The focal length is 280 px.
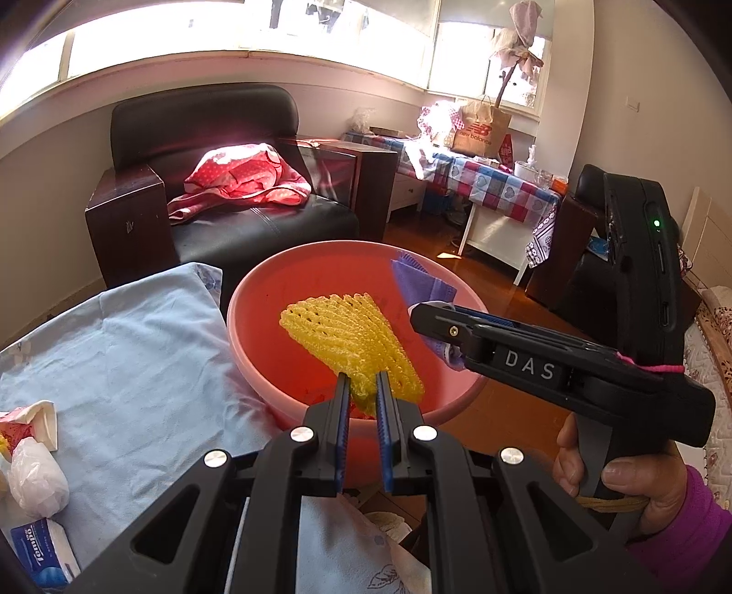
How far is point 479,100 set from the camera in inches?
58.63

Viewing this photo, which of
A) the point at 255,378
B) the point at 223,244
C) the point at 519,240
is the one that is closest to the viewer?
the point at 255,378

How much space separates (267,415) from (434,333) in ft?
0.41

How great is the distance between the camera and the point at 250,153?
2.463ft

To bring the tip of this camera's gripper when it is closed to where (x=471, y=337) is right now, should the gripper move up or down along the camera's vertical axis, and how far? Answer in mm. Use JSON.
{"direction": "up", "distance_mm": 24}

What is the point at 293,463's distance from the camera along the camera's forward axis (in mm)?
64

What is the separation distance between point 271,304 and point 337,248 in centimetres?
9.7

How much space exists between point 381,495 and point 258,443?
1.713 feet

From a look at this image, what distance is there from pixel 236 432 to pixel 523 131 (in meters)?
2.19

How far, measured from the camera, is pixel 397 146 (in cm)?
138.0

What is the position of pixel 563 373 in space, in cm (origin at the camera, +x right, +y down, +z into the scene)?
(7.1, 2.2, 8.0)

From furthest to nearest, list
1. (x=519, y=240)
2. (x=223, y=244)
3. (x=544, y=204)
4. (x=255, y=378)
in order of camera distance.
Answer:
(x=519, y=240) → (x=544, y=204) → (x=223, y=244) → (x=255, y=378)

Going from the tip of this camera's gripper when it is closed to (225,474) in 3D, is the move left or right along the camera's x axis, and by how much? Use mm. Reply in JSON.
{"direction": "left", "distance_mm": 35}

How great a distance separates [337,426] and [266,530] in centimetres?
4.3

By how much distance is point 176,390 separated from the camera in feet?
0.60

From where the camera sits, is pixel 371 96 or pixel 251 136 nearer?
pixel 251 136

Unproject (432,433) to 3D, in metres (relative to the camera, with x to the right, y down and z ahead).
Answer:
(0.020, 0.037, 0.076)

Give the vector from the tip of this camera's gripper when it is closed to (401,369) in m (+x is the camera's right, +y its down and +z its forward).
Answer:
(0.019, -0.005, 0.008)

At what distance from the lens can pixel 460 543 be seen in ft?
0.13

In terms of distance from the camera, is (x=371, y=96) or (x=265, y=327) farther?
(x=371, y=96)

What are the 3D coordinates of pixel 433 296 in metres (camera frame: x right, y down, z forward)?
(0.047, -0.009, 0.186)

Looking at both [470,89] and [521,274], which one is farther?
[470,89]

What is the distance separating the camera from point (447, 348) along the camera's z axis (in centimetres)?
16.2

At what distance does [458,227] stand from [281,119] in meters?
1.35

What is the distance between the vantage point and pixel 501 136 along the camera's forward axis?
1.36m

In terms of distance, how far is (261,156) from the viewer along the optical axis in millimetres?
780

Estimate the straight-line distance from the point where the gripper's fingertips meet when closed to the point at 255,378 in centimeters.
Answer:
7.1
